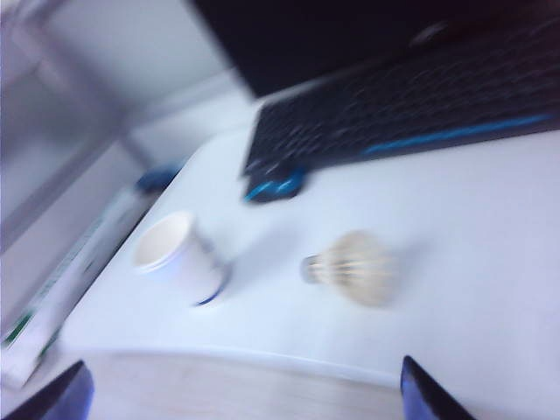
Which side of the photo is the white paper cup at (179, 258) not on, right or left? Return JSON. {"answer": "right"}
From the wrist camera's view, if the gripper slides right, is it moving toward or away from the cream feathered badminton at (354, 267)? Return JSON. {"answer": "toward"}
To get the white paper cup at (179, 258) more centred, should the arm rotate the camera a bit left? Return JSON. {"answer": "yes"}
